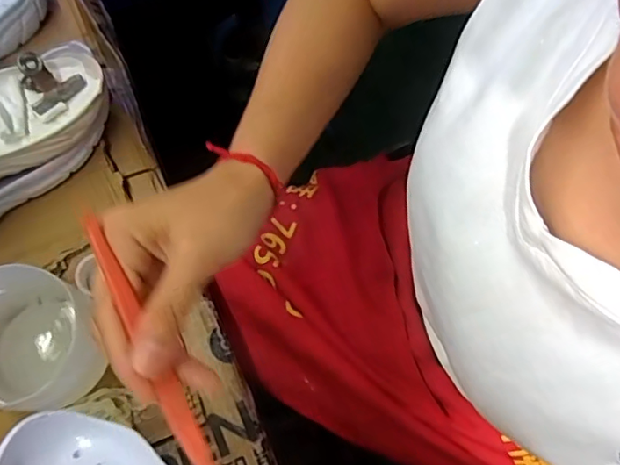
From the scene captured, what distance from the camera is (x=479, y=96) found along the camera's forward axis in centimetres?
27.8

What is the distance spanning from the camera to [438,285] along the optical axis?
306 mm

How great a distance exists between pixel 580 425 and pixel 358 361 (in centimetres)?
22.5

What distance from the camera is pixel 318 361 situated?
459 mm

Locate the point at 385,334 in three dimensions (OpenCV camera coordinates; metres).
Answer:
(0.061, 0.082, 0.437)

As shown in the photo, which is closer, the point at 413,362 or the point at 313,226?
the point at 413,362

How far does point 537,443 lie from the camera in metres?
0.250

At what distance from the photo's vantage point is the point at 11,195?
446mm

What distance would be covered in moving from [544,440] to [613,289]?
0.262 feet

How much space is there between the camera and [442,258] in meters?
0.298

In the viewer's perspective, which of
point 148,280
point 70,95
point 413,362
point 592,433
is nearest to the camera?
point 592,433

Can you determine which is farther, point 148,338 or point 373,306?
point 373,306

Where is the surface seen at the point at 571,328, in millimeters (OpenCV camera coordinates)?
(118, 44, 248)

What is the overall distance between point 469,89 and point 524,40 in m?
0.037

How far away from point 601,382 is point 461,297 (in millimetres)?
77

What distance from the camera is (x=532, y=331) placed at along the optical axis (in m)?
0.260

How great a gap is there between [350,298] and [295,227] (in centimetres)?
9.7

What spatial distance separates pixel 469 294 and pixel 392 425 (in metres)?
0.191

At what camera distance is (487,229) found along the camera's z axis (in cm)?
27.8

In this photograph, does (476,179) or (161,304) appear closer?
(161,304)

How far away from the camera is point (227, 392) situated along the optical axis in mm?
434

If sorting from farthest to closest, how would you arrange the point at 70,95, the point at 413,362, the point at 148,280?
the point at 70,95 → the point at 413,362 → the point at 148,280

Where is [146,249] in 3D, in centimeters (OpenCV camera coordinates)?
(-7.8, 0.8, 25.8)
